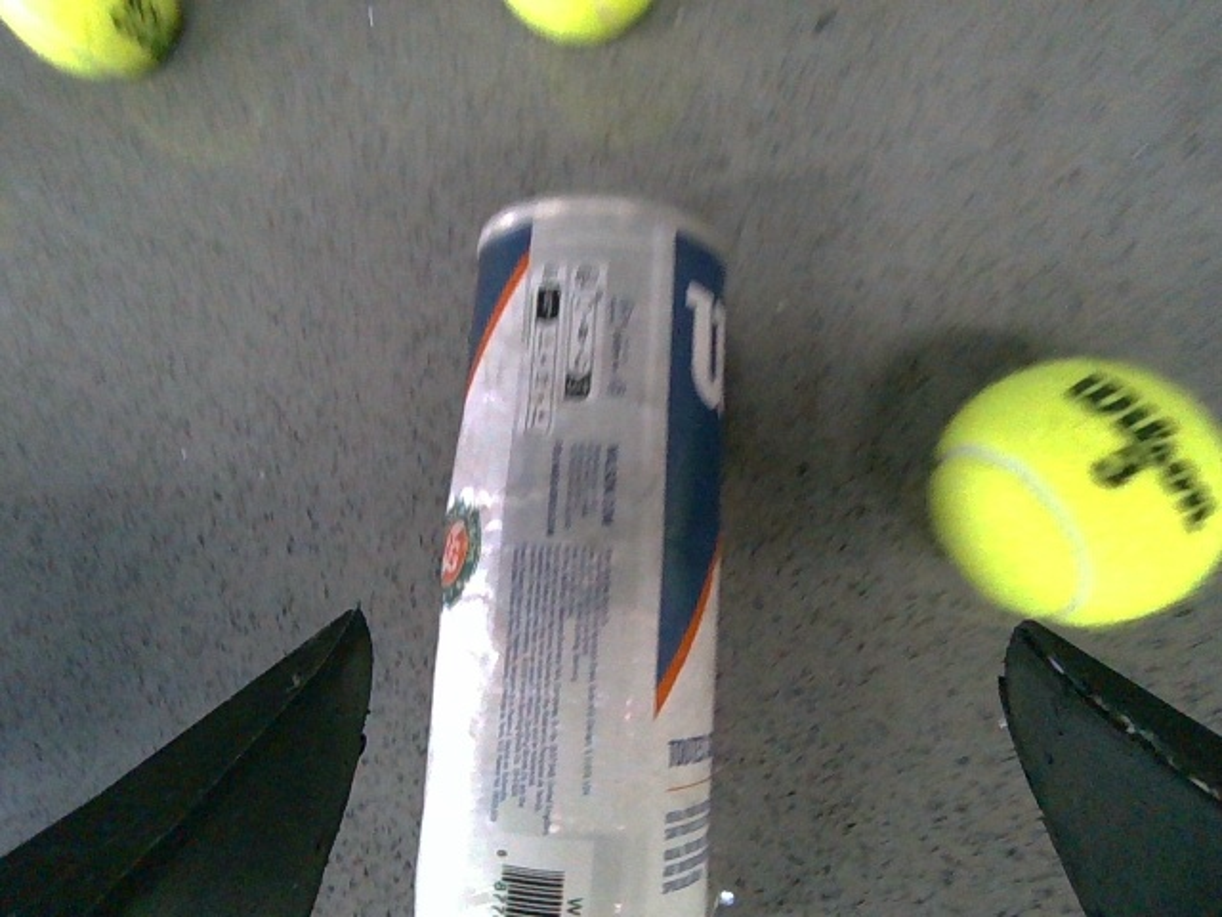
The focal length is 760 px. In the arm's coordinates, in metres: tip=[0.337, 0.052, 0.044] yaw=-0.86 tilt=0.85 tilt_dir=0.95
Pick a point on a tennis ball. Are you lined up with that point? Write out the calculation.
Tennis ball: at (1075, 486)
Spot straight below the gripper: (756, 675)
Error right in the picture ≈ 0.078 m
Error up in the picture ≈ 0.040 m
Picture right, in the arm's axes = (cos(yaw), sin(yaw)) = (cos(-0.86), sin(-0.86)) = (0.652, -0.758)
Picture up, in the arm's axes = (-sin(yaw), cos(yaw)) = (0.758, 0.652)
Move = error right × picture right + error up × picture up = 0.078 × (0.652, -0.758) + 0.040 × (0.758, 0.652) = (0.081, -0.033) m
New position = tip + move = (0.337, 0.052) + (0.081, -0.033) = (0.418, 0.019) m
Distance to move = √(0.081² + (-0.033)²) = 0.087 m
Lined up (within 0.02 m)? 0.087 ≥ 0.02, so no
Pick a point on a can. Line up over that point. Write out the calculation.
Can: at (569, 740)
Spot straight below the gripper: (756, 675)
Error right in the picture ≈ -0.038 m
Error up in the picture ≈ -0.017 m
Picture right, in the arm's axes = (cos(yaw), sin(yaw)) = (cos(-0.86), sin(-0.86)) = (0.652, -0.758)
Picture up, in the arm's axes = (-sin(yaw), cos(yaw)) = (0.758, 0.652)
Move = error right × picture right + error up × picture up = -0.038 × (0.652, -0.758) + (-0.017) × (0.758, 0.652) = (-0.038, 0.018) m
New position = tip + move = (0.337, 0.052) + (-0.038, 0.018) = (0.299, 0.070) m
Distance to move = √((-0.038)² + 0.018²) = 0.042 m
Lined up already (within 0.02 m)? 0.042 ≥ 0.02, so no
